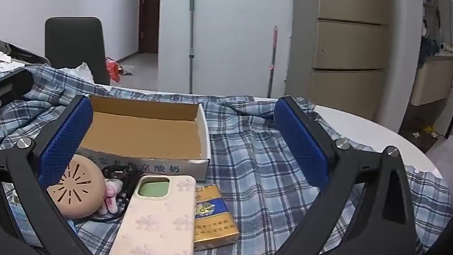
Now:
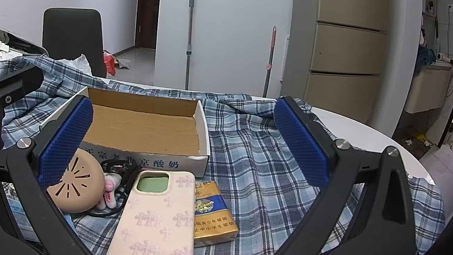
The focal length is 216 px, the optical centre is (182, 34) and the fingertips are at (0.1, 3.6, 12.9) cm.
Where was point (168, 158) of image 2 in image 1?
[168, 162]
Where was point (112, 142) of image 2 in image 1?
[113, 148]
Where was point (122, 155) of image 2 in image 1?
[123, 161]
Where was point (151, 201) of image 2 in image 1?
[152, 206]
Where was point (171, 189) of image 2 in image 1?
[171, 193]
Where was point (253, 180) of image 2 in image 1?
[255, 182]
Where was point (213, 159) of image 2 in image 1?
[215, 162]
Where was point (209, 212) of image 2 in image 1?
[210, 216]
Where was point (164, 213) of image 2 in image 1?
[164, 217]
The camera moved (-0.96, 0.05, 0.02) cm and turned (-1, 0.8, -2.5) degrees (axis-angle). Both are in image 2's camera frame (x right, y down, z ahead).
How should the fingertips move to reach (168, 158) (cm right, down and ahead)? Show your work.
Match in image 1: (168, 162)
Lens distortion: too large to triangulate
Depth by eye ≈ 23.6 cm
Right of the camera ≈ -1.7 cm
Down from the camera ≈ 15.3 cm
From the fingertips = (right, down, depth) − fingertips = (-1.7, 15.3, 23.6) − (0.1, 3.6, 12.9) = (-1.8, 11.7, 10.7) cm
If I closed now, would that point be between the fingertips? no
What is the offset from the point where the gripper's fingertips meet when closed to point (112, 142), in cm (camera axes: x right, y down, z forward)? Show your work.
Match in image 1: (113, 148)
Lens distortion: too large to triangulate
Depth by eye ≈ 30.3 cm
Right of the camera ≈ -11.3 cm
Down from the camera ≈ 17.3 cm
From the fingertips = (right, down, depth) − fingertips = (-11.3, 17.3, 30.3) − (0.1, 3.6, 12.9) = (-11.4, 13.7, 17.4) cm
If I closed now, would that point be between the fingertips? no
